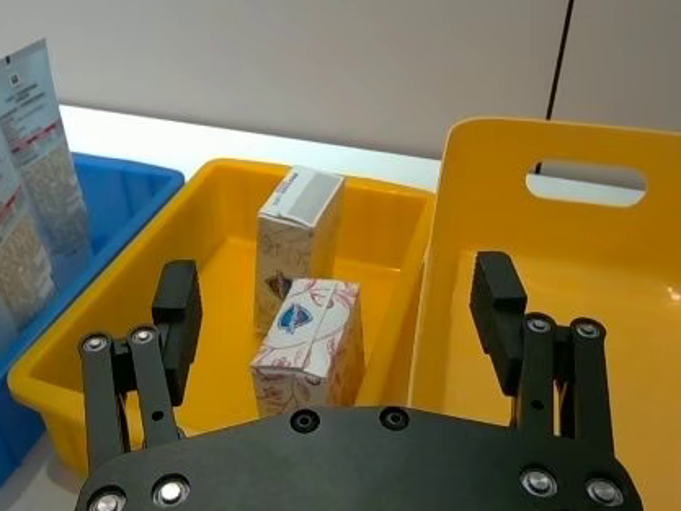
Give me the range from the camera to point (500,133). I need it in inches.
17.0 inches.
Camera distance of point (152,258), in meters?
0.417 meters.
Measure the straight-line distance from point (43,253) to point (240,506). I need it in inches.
12.4 inches.
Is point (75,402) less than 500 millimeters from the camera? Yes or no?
Yes.
